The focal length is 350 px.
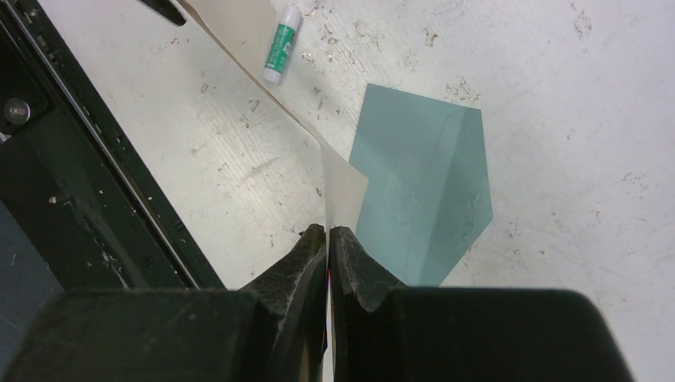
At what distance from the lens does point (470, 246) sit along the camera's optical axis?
15.52 inches

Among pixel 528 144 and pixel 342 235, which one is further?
pixel 528 144

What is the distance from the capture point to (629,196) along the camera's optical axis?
38.1 centimetres

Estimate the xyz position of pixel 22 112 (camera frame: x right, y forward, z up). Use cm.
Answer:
(-36.1, 39.5, 9.0)

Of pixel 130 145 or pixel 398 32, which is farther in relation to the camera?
pixel 130 145

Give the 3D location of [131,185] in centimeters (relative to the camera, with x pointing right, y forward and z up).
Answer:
(-24.0, 40.6, 0.6)

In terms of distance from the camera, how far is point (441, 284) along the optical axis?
0.400m

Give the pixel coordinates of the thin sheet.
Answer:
[337,187]

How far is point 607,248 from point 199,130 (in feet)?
1.591

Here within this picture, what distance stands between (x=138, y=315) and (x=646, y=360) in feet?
1.842

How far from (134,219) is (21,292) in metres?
0.175

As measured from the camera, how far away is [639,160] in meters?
0.376

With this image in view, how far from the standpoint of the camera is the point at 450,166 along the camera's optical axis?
1.265ft

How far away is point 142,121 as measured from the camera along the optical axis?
0.397 m

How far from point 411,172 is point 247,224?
198mm

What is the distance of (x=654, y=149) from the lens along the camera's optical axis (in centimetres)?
37.4

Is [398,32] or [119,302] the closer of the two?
[119,302]

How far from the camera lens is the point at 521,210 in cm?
38.8
